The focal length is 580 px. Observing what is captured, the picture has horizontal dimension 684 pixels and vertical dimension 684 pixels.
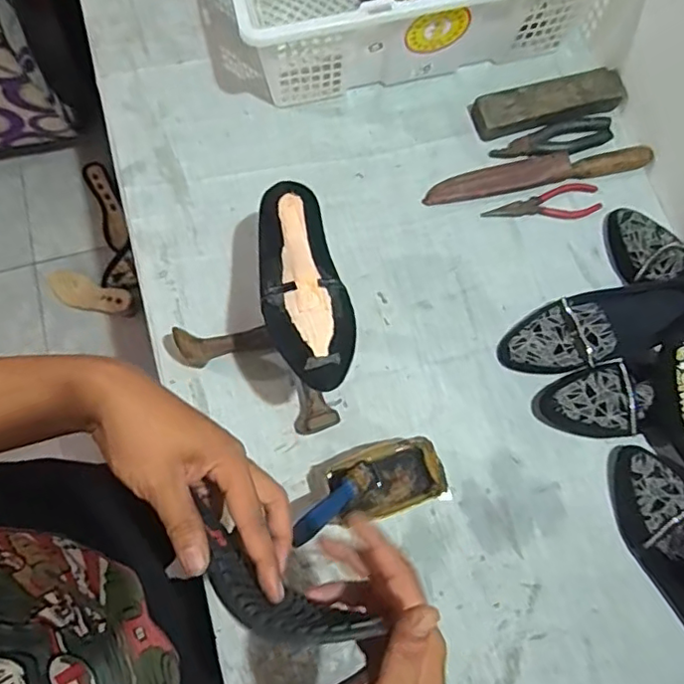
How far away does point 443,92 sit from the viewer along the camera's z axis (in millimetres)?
813

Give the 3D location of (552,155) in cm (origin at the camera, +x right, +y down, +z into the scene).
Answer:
(27.6, -24.5, 76.2)

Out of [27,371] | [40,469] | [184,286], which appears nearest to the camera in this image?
[27,371]

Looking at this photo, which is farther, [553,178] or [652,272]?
[553,178]

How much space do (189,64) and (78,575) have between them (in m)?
0.698

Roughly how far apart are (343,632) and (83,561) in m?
0.179

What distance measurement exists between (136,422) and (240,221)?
43.7 cm

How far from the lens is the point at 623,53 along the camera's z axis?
2.566 feet

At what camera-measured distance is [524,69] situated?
830 mm

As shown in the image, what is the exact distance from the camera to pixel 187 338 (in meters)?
0.643

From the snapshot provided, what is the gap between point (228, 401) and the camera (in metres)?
0.693

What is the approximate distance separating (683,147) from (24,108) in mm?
1311

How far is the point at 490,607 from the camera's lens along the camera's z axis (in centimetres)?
64.2

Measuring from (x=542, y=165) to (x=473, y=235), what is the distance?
13.0 cm

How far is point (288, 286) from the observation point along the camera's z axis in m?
0.537

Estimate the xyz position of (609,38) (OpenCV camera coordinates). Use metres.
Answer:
(0.367, -0.416, 0.795)

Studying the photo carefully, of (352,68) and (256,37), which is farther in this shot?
(352,68)

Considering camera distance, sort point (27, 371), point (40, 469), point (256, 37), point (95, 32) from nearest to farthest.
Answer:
1. point (27, 371)
2. point (40, 469)
3. point (256, 37)
4. point (95, 32)

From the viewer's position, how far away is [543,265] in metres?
0.740

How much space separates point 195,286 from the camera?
0.722 metres

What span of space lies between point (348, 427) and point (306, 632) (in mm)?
364

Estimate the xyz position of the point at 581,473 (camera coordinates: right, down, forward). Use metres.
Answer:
(0.275, 0.152, 0.668)

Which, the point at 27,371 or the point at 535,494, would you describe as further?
the point at 535,494
